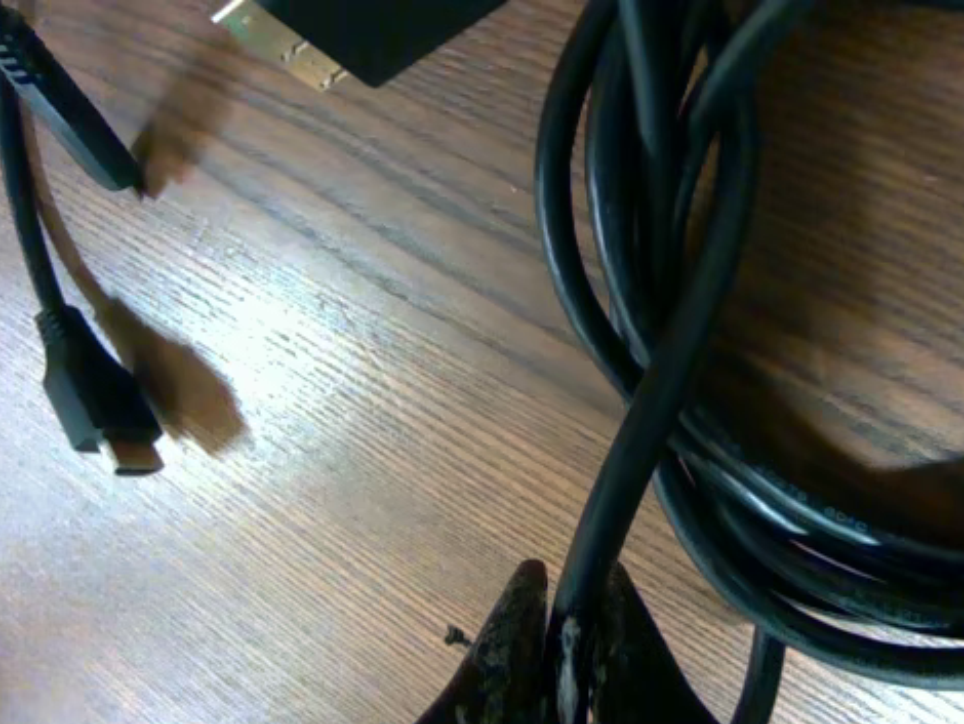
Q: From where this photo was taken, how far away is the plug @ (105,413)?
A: The plug @ (105,413) sits about 17.0 centimetres away.
